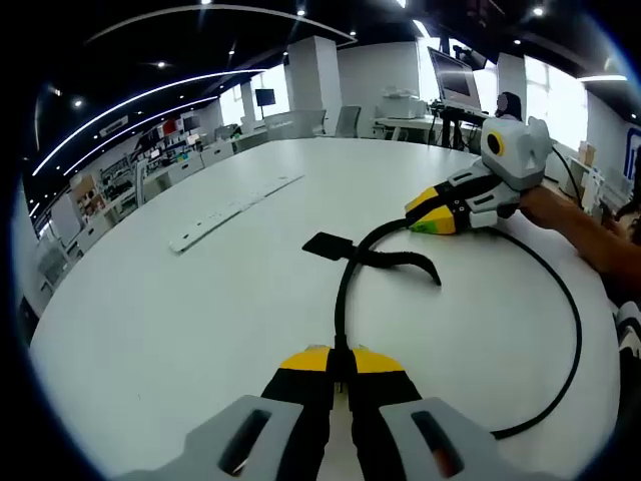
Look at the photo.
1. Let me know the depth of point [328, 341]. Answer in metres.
0.135
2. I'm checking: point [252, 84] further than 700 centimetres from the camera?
No
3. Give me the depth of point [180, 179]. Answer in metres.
1.516
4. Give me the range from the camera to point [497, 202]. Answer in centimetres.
17.3
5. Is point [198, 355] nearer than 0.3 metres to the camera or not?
Yes
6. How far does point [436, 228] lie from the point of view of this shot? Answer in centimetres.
21.1
